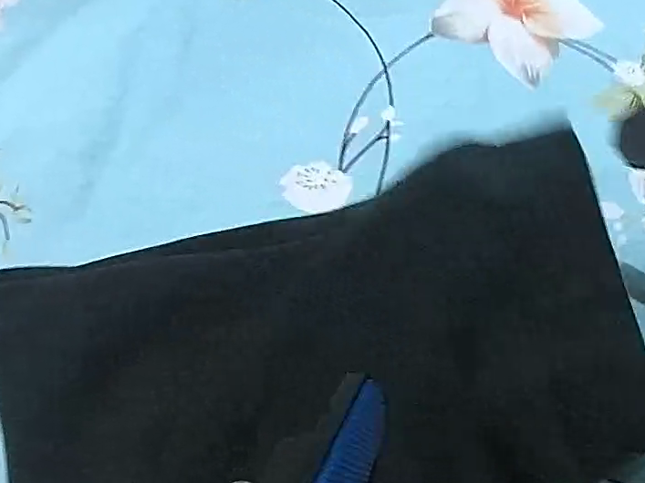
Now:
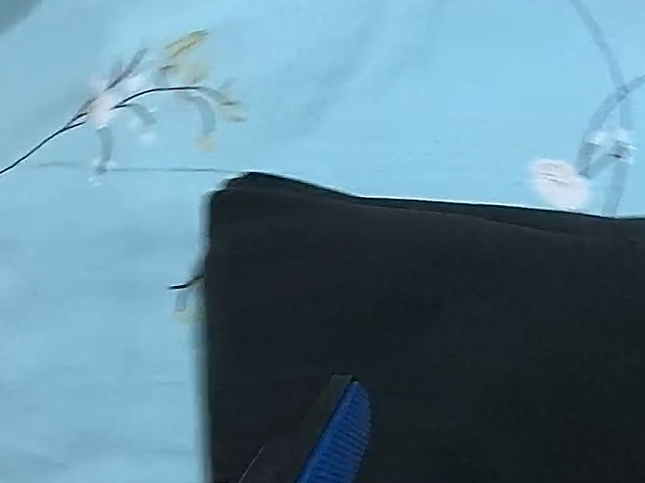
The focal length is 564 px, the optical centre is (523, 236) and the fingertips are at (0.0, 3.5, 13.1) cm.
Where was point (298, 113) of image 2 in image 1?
[70, 200]
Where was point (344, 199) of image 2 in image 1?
[60, 272]
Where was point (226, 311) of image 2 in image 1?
[4, 396]
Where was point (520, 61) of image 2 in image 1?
[268, 74]
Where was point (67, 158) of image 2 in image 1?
out of view
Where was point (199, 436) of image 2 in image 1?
out of view
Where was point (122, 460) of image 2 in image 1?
out of view
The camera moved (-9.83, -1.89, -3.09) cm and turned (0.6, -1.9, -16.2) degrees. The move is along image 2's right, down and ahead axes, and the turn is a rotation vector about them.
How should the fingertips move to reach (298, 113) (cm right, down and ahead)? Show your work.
In image 1: (70, 200)
Lens distortion: too large to triangulate
Depth ≈ 25.5 cm
Right of the camera ≈ -11.0 cm
Down from the camera ≈ -6.0 cm
Offset = (right, down, depth) − fingertips = (-11.0, -6.0, 25.5) − (0.0, 3.5, 13.1) = (-11.0, -9.5, 12.4) cm
Is that point where the fingertips would close? no
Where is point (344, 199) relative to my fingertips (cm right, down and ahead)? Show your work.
In image 1: (60, 272)
Lens distortion: too large to triangulate
Depth ≈ 19.8 cm
Right of the camera ≈ -6.5 cm
Down from the camera ≈ -1.4 cm
Offset = (right, down, depth) − fingertips = (-6.5, -1.4, 19.8) − (0.0, 3.5, 13.1) = (-6.5, -4.9, 6.7) cm
Is that point where the fingertips would close? no
